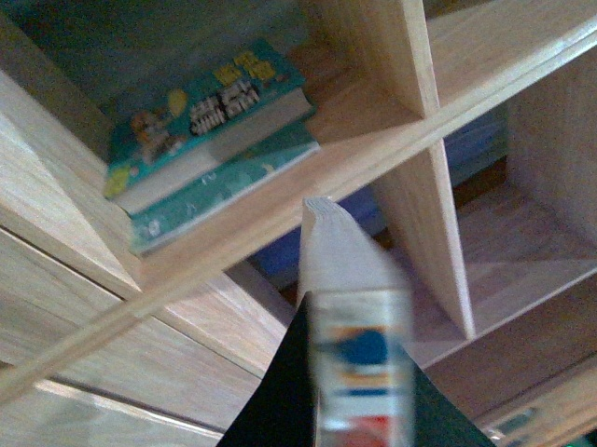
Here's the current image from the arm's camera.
Q1. How far into the scene is point <65, 377>, counting from the camera?
A1. Maybe 41.2 cm.

Q2. From this vantage point, how far off is point <68, 155>?
A2. The camera is 38.0 cm from point <68, 155>.

Q3. In this picture, how far from the camera is point <320, 178>?
A3. Roughly 35.8 cm from the viewpoint.

Q4. What's the length of the vector from point <320, 178> to point <68, 155>?
A4. roughly 26.1 cm

